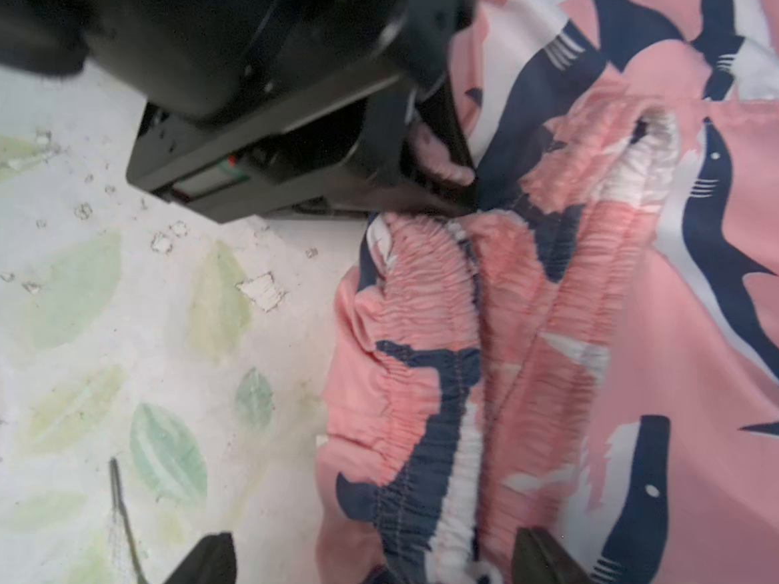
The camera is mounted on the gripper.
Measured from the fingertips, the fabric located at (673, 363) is 11.5 cm away.
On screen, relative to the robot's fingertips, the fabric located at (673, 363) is higher.
